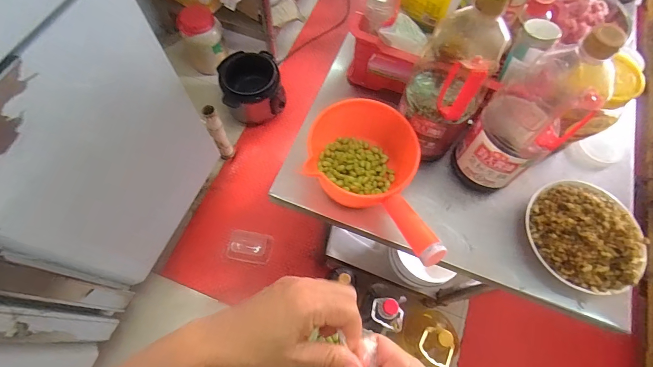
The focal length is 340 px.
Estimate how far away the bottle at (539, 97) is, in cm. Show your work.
Edge pixels: (461, 179), (624, 31)
Physical span ~ 31.7 cm
Apparent span = sqrt((624 - 461)**2 + (179 - 31)**2) = 220 px
Distance from the camera = focal length * physical span / apparent span = 340 * 31.7 / 220 = 49.0 cm
